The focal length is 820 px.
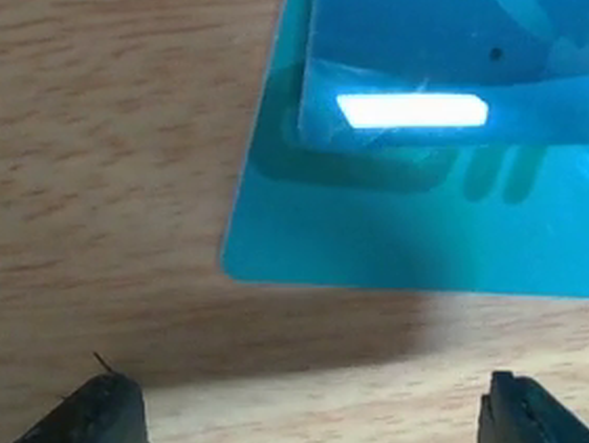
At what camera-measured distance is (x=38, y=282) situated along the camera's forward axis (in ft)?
0.288

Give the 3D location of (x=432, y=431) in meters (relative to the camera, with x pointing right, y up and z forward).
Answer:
(0.019, -0.029, 0.117)

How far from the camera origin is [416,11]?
3.25 inches

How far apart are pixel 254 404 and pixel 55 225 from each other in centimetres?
3.6

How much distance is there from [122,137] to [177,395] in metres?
0.035

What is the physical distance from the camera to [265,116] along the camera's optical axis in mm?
85

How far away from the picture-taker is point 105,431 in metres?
0.087

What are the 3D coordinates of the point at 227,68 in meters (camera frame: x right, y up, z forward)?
(-0.007, 0.015, 0.081)

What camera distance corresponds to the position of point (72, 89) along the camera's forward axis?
0.078m

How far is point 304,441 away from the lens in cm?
11.1

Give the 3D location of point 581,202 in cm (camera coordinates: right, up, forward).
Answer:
(3.6, 0.2, 10.3)

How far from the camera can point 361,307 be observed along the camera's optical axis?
0.334ft

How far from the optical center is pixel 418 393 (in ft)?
0.368

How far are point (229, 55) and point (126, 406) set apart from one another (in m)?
0.041

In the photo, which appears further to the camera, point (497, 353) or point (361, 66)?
point (497, 353)

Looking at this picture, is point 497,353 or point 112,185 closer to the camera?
point 112,185

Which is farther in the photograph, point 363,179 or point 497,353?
point 497,353

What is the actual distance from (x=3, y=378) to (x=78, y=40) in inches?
1.57

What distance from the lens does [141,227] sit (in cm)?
8.8

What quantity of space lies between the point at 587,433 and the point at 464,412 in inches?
1.50

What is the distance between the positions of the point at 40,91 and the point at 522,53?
0.051 m
